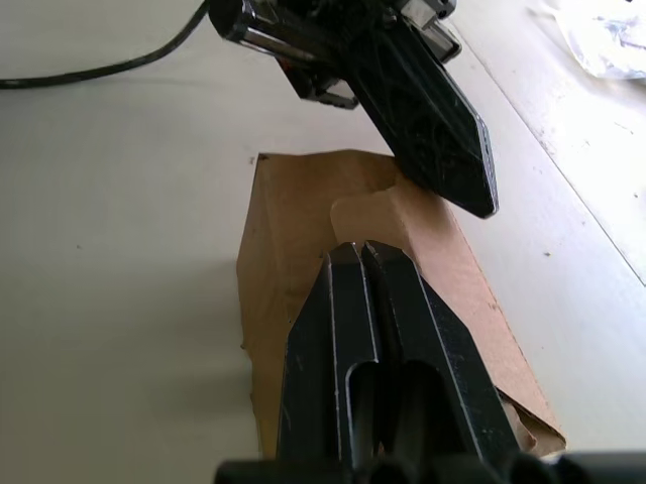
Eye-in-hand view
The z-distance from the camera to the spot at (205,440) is 12.5 cm.
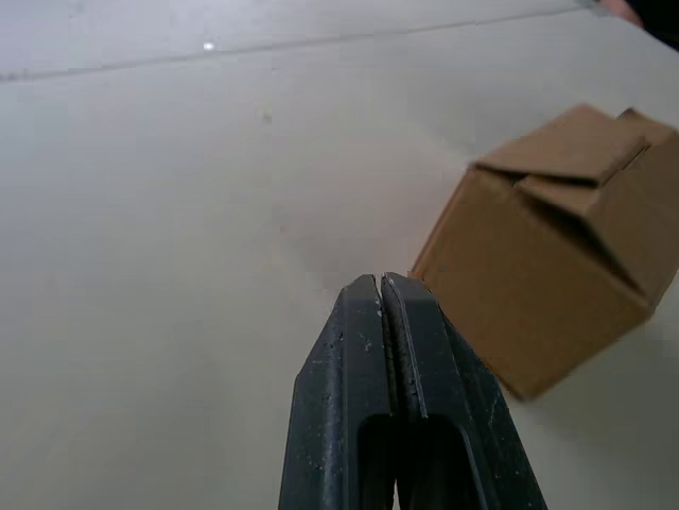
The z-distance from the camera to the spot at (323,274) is 16.3 cm.
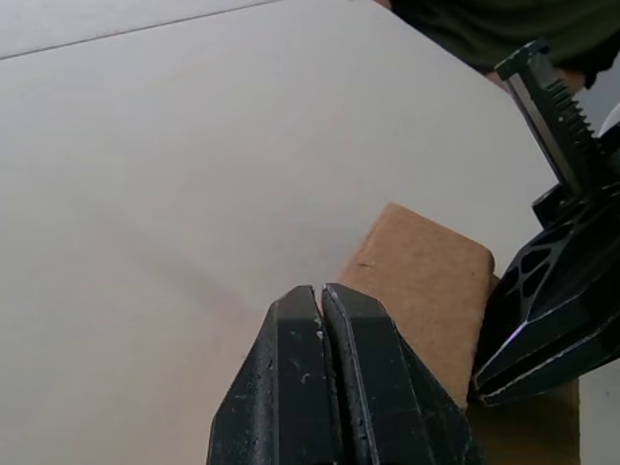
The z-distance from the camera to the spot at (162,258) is 18.7 cm.
